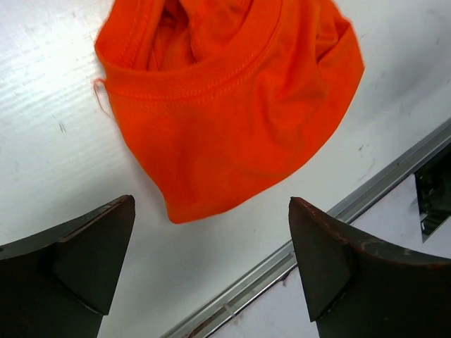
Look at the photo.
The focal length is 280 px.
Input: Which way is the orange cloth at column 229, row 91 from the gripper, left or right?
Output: right
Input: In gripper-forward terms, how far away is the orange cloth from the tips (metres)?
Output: 0.076 metres
